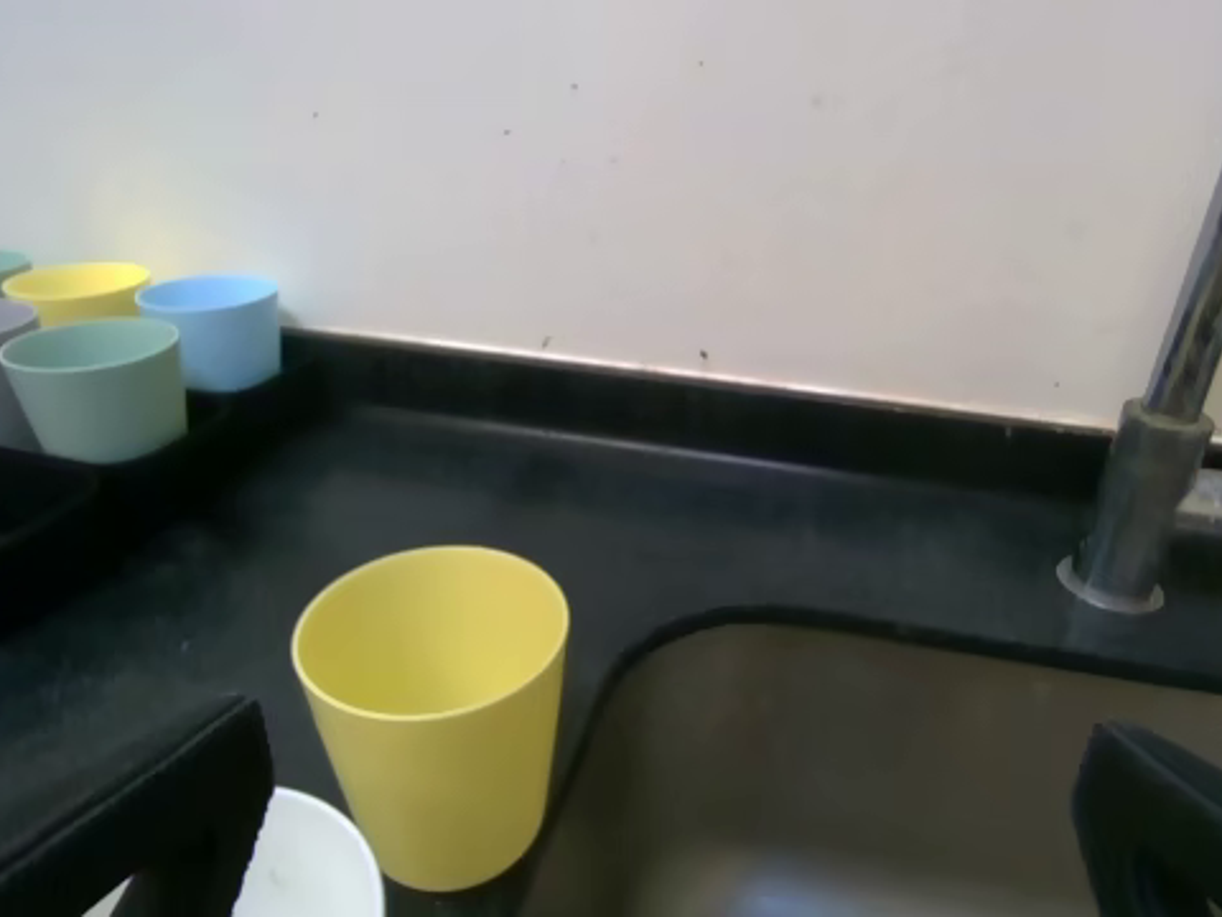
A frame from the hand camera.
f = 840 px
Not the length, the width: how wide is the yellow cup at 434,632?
about 66 mm
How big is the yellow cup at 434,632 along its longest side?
about 99 mm
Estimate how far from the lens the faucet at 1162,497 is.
about 351 mm
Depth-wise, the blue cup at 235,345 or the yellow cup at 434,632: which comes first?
the yellow cup
